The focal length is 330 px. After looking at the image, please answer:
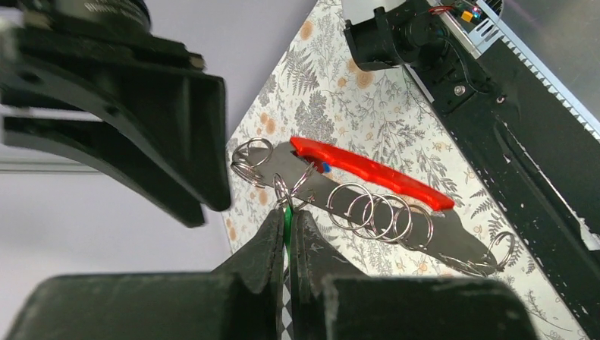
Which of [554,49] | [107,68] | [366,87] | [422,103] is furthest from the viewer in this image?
[366,87]

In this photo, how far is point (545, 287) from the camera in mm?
372

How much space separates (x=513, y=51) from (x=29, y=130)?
0.485 metres

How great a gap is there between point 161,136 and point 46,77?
5.3cm

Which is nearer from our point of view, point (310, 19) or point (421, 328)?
point (421, 328)

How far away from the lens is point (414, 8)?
0.391 m

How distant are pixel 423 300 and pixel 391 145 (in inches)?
20.84

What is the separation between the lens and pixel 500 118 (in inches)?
16.22

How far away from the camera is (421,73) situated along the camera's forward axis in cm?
48.9

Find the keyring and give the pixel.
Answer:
(376, 215)

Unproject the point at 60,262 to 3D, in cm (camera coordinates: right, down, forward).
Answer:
(-56.0, 21.5, 74.4)

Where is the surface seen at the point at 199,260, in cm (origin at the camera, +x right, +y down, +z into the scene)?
(-28.8, 26.1, 92.9)

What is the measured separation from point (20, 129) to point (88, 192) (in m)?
0.817

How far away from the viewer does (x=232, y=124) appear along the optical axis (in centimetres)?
95.5

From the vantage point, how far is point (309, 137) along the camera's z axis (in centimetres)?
70.2

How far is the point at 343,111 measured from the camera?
2.056 ft

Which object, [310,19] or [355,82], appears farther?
[310,19]

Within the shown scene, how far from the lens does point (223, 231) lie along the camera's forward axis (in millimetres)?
1019
